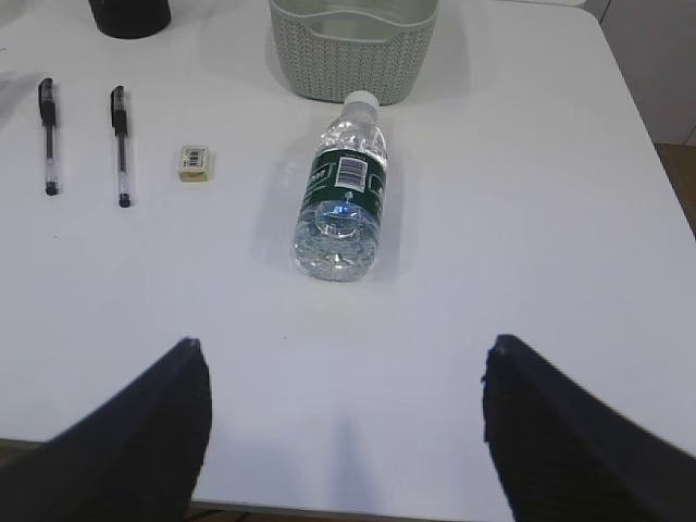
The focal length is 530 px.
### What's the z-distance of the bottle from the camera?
36.0cm

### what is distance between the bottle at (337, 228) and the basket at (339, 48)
18.8cm

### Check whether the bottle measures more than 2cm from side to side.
Yes

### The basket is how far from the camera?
46.2cm

